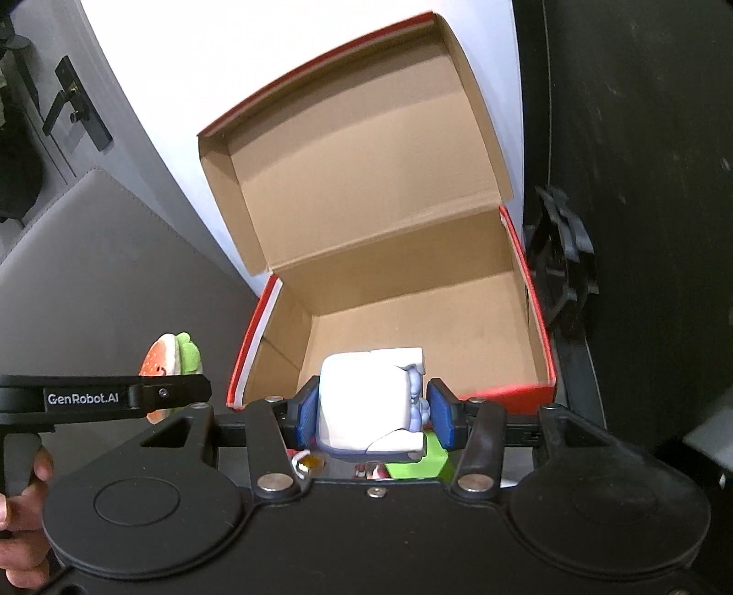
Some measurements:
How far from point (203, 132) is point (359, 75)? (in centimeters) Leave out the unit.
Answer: 20.6
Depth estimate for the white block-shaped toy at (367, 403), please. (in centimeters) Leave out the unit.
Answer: 11.8
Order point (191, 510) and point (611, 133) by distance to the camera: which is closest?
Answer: point (191, 510)
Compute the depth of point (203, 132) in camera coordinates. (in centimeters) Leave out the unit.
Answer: 35.3
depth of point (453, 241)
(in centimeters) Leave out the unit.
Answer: 38.8
